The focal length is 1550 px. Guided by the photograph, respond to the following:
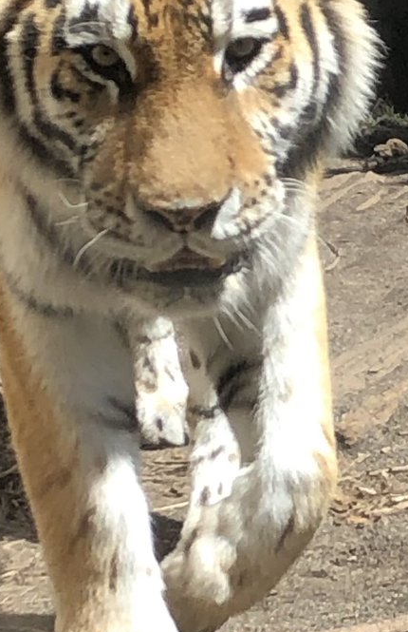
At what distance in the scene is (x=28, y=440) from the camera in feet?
9.05

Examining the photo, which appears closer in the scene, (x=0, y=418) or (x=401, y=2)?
(x=0, y=418)

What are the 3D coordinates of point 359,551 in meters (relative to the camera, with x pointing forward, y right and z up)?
(3.23, 0.32, -0.49)

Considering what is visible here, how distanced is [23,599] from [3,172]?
3.09 feet

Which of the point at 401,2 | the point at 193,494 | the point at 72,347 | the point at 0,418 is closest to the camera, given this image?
the point at 72,347

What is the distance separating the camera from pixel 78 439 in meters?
2.71

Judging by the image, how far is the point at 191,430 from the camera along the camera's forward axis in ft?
11.4

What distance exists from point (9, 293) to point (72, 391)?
0.22 m

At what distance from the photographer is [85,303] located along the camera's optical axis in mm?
2697

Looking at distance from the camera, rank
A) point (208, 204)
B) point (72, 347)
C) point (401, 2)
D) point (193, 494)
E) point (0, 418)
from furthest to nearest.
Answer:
1. point (401, 2)
2. point (0, 418)
3. point (193, 494)
4. point (72, 347)
5. point (208, 204)

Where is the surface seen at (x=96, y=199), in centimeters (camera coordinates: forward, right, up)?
(246, -17, 19)

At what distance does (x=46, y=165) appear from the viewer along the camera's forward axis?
8.61 feet

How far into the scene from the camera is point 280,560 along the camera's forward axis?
8.74ft

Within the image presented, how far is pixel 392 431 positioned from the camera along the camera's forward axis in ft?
12.8

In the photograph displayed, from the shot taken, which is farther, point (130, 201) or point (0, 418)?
point (0, 418)

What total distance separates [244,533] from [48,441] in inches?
14.9

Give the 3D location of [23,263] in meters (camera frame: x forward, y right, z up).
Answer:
(2.72, -0.32, 0.09)

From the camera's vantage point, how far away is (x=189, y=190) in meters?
2.29

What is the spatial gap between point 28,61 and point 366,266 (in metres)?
2.87

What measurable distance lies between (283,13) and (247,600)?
1.01 meters

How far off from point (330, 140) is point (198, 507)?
2.44ft

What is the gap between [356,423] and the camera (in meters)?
3.89

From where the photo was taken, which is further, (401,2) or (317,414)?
(401,2)
